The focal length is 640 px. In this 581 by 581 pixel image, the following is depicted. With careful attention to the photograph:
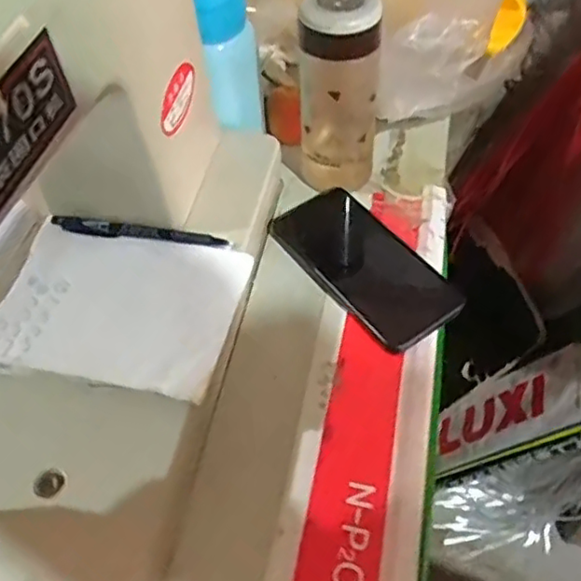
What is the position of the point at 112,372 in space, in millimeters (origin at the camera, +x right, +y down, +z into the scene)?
(-116, 53, 418)

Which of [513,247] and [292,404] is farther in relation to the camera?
[513,247]

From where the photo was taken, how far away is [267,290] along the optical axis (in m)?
0.525

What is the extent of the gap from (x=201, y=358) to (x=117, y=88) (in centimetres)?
17.8

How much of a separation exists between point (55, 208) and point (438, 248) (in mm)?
312

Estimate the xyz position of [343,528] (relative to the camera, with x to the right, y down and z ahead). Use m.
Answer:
(0.034, 0.151, 0.411)

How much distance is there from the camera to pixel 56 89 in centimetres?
31.6

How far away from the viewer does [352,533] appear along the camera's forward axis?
1.343 feet

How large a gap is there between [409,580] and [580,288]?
2.132 ft

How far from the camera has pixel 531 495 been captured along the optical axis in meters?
1.077

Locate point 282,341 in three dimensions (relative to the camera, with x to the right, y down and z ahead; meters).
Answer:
(-0.007, 0.040, 0.500)

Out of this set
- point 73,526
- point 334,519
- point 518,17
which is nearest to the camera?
point 73,526

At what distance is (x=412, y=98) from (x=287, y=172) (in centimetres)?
13.1

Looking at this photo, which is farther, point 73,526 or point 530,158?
point 530,158

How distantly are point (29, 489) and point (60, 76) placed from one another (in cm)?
23.7

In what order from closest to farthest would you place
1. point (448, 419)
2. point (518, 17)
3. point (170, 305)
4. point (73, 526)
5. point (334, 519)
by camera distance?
point (73, 526)
point (334, 519)
point (170, 305)
point (518, 17)
point (448, 419)

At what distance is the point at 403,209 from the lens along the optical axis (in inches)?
22.51

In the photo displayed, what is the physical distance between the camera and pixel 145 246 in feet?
1.582

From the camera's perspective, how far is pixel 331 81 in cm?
51.4

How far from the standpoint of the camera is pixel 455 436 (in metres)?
1.044

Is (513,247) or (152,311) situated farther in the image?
(513,247)

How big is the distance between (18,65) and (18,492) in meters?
0.244

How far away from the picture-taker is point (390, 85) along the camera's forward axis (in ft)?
1.809
